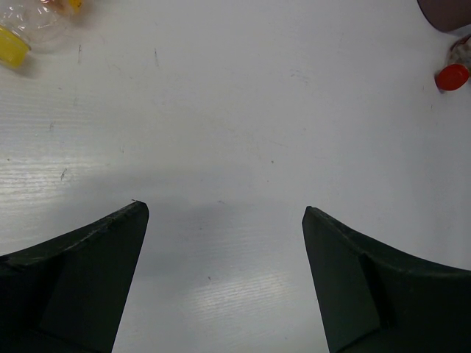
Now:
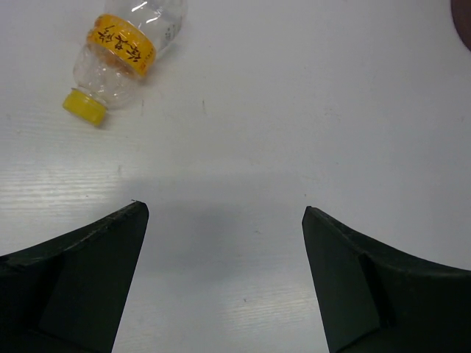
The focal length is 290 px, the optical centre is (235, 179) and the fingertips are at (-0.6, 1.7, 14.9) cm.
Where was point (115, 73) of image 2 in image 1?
[41, 6]
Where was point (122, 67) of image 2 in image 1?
[52, 1]
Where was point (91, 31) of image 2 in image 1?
out of view
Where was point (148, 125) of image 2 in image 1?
[87, 75]
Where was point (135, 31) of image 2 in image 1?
out of view
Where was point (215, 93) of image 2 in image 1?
[169, 44]
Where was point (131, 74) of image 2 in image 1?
[62, 10]
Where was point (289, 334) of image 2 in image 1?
[258, 312]
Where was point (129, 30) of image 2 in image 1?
out of view
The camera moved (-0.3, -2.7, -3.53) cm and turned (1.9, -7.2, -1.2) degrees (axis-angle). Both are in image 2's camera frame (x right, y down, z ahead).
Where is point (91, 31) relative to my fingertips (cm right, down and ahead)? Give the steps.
Same point in image 1: out of view, so can't triangulate
Estimated depth ≈ 23.8 cm
Right of the camera ≈ -12.0 cm
Down from the camera ≈ -12.3 cm
From the fingertips = (right, down, depth) - fingertips = (-12.0, -12.3, 23.8) - (-0.6, 1.7, 14.9) = (-11.4, -14.0, 8.9) cm
If I closed now, would that point be between the fingertips? no
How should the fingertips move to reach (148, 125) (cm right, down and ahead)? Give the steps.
Same point in image 1: (87, 75)
Lens distortion: small
With the camera's turn undone = (87, 75) rotated by (-1.9, 7.2, 1.2) degrees = (134, 88)
Parallax in y = 88 - 125 = -37 px
Pixels from centre = 88 - 179 = -91 px
Depth = (focal length · move down - pixels from centre · move ahead) / parallax = (290 · (-2.7) - (-91) · (-3.53)) / (-37) = (-783 - 321.23) / (-37) = -1104.23 / (-37) = 29.8 cm
Right of the camera = (x - centre x) · depth / focal length = (148 - 235) · 29.8 / 290 = -8.9 cm
Down from the camera = (y - centre y) · depth / focal length = (125 - 179) · 29.8 / 290 = -5.5 cm
From the fingertips = (right, down, depth) - fingertips = (-8.9, -5.5, 29.8) - (-0.6, 1.7, 14.9) = (-8.3, -7.2, 14.9) cm
If I closed now, would that point be between the fingertips? no
